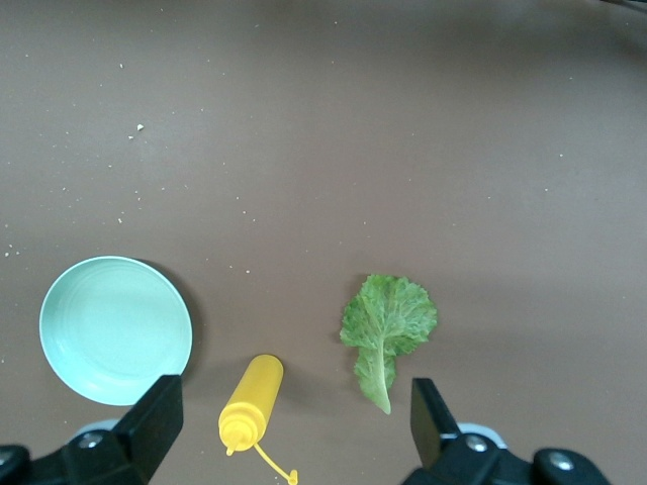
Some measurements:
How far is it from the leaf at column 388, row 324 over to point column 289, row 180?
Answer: 0.221 m
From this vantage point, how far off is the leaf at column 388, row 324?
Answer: 0.493 m
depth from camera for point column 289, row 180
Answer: 0.495 m
